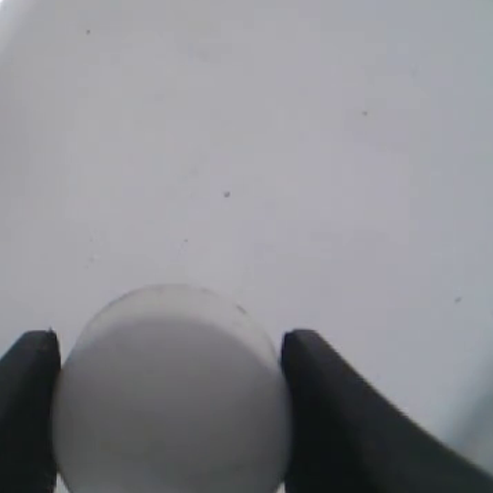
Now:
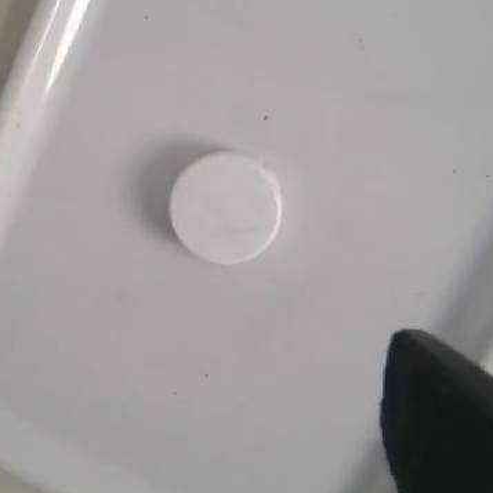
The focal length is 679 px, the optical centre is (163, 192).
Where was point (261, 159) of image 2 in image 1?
[209, 249]
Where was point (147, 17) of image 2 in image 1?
[83, 38]
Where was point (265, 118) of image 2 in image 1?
[222, 196]
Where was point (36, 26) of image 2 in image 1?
out of view
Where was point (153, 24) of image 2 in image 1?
[91, 48]
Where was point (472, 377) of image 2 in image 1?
on the gripper
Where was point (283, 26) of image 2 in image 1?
[263, 82]
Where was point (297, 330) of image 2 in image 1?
hidden
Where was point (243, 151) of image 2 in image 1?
[187, 235]
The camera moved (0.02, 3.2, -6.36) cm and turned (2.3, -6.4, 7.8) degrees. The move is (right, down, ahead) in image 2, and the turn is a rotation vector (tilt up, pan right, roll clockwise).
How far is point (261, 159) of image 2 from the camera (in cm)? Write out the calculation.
In image 1: (209, 249)
Lens distortion: small
With the camera's turn undone = (209, 249) rotated by (-2.3, 6.4, -7.8) degrees = (296, 265)
Shift in y = 265 - 159 = 106 px
Pixels from centre = 265 - 192 = 73 px
Depth = (focal length * move down - pixels from centre * move ahead) / shift = (679 * 3.2 - 73 * (-6.36)) / 106 = (2172.8 - (-464.28)) / 106 = 2637.08 / 106 = 24.9 cm
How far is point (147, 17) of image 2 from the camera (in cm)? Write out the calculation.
In image 1: (83, 38)
Lens distortion: small
With the camera's turn undone = (83, 38) rotated by (-2.3, 6.4, -7.8) degrees = (141, 74)
Shift in y = 74 - 17 = 57 px
Pixels from centre = 74 - 192 = -118 px
Depth = (focal length * move down - pixels from centre * move ahead) / shift = (679 * 3.2 - (-118) * (-6.36)) / 57 = (2172.8 - 750.48) / 57 = 1422.32 / 57 = 25.0 cm
